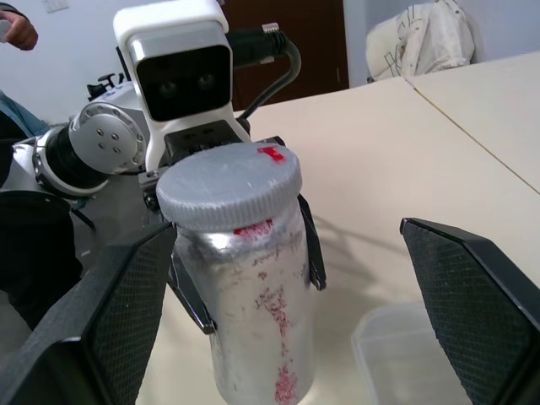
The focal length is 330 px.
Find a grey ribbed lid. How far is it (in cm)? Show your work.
Location: (229, 187)
Edges: (159, 203), (299, 171)
Size in the image = sqrt((299 - 159)^2 + (203 - 171)^2) = 144 px
Real size: about 4.4 cm
Distance = focal length * real size / size in the image = 330 * 4.4 / 144 = 10.1 cm
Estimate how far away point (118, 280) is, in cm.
6.5
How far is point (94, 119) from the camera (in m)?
0.241
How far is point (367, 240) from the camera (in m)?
0.302
